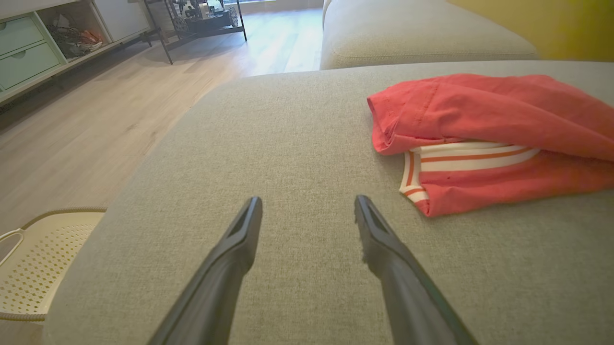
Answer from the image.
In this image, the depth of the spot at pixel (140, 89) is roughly 1459 mm.
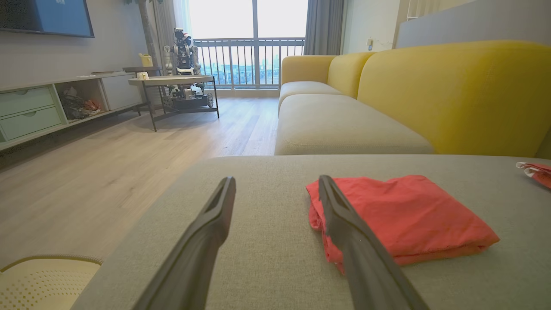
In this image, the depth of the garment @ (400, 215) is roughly 261 mm.
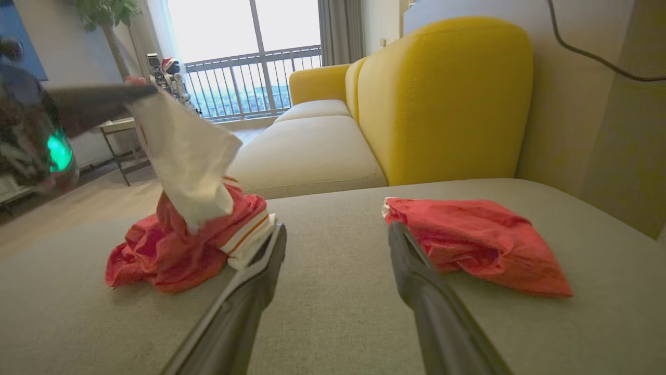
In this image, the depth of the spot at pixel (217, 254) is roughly 319 mm.
